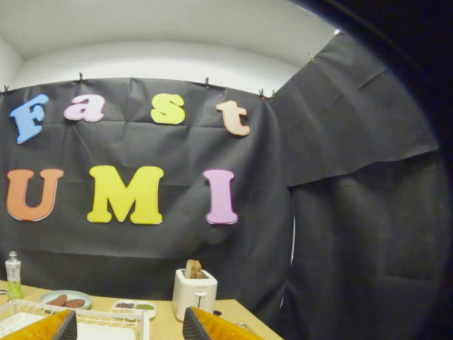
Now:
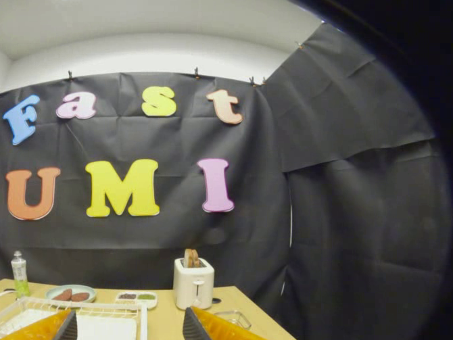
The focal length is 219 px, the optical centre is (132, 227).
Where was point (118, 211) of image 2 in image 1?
[120, 217]
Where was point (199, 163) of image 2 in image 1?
[205, 174]
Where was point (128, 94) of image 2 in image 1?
[137, 100]
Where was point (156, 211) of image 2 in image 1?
[159, 220]
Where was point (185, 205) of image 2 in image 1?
[188, 215]
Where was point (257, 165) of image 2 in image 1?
[263, 178]
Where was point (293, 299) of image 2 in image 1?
[293, 313]
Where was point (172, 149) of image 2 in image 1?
[179, 157]
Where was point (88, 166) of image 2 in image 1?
[93, 170]
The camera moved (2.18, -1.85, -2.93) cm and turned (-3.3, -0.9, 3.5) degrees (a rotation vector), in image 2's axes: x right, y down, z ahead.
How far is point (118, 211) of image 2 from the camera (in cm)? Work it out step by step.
Same point in image 1: (120, 217)
Lens distortion: small
Corrected for the turn = (120, 217) rotated by (3.3, 0.9, -3.5) degrees = (122, 205)
Shift in y = 205 - 211 = -6 px, too small to triangulate
Depth by eye ≈ 104.7 cm
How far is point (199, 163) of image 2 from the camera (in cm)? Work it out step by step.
Same point in image 1: (205, 174)
Lens distortion: too large to triangulate
Depth by eye ≈ 103.1 cm
